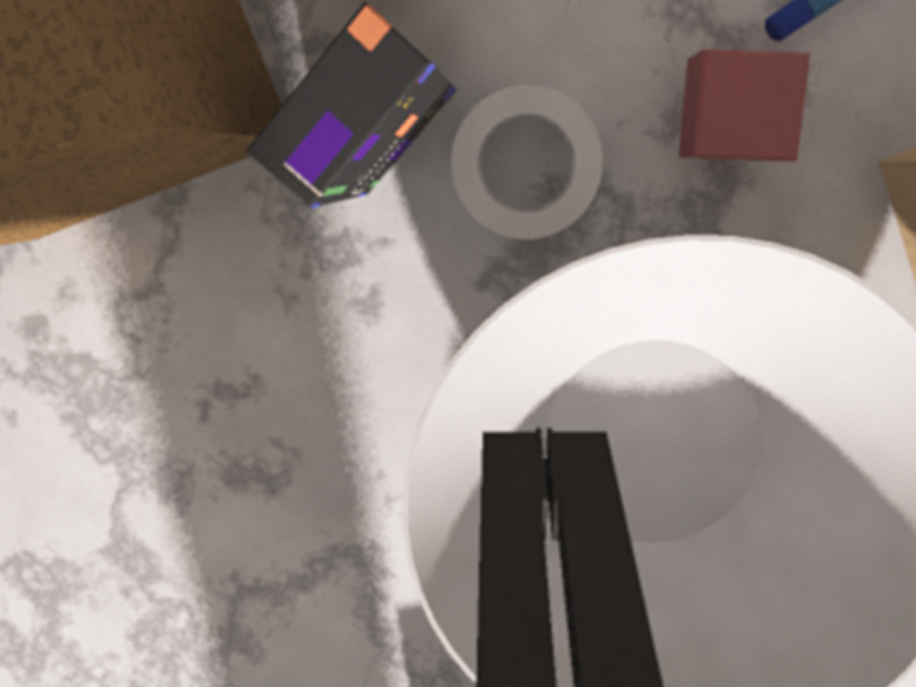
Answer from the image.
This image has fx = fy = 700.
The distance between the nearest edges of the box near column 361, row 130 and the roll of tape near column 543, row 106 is 1.0 cm.
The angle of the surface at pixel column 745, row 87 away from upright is 90 deg.
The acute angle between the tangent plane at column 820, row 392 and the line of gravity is 40 deg.
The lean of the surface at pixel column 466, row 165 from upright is 90 deg.
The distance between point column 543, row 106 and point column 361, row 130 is 7.1 cm.
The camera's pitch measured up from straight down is 16 deg.
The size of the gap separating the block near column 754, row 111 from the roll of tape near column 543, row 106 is 2.8 cm.
